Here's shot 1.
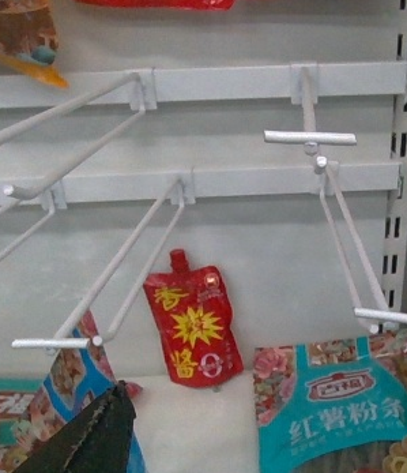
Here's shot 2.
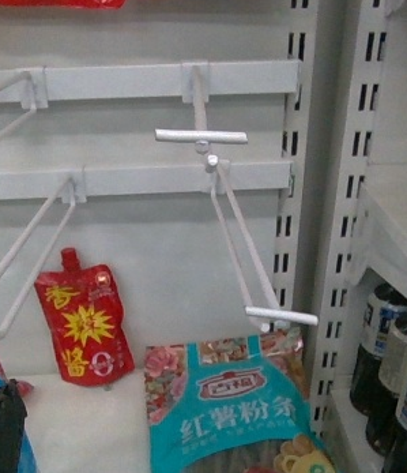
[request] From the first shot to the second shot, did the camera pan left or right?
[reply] Right.
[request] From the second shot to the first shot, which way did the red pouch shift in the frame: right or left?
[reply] Right.
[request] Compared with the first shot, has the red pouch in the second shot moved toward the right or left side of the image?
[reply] Left.
